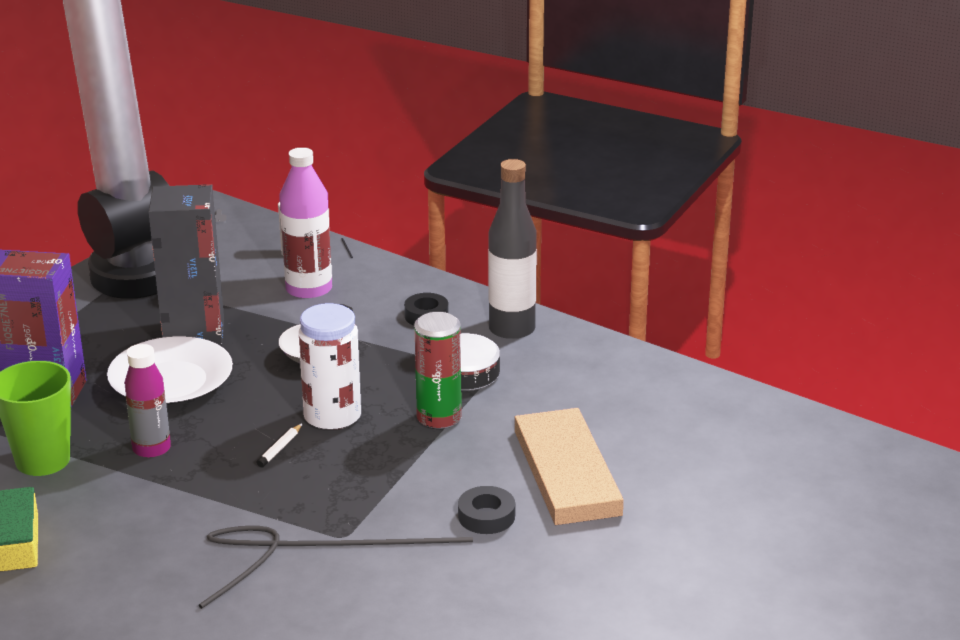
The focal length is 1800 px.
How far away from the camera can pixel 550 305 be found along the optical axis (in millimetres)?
3576

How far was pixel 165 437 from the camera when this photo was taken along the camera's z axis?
6.801 feet

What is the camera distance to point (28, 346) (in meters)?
2.12

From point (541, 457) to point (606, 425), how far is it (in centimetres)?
12.8

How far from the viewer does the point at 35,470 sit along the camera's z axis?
2037 millimetres

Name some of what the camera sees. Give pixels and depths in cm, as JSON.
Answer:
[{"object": "pencil", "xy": [278, 446], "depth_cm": 207.4}, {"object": "cup", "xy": [36, 415], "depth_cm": 198.9}]

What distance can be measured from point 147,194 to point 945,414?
1.58m

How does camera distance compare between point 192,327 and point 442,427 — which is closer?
point 442,427

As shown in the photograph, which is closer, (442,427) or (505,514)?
(505,514)

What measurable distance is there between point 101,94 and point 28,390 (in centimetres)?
42.5

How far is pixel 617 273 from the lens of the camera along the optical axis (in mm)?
3686

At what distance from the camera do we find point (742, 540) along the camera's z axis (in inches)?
76.21

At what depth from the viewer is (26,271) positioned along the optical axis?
208.3cm

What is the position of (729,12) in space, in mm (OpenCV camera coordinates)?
(424, -523, 3066)

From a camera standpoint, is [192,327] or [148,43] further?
[148,43]

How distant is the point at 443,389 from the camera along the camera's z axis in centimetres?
208.7

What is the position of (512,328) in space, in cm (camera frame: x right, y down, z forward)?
(4.1, 1.1, 228.7)

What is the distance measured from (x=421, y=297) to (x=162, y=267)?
1.124 feet
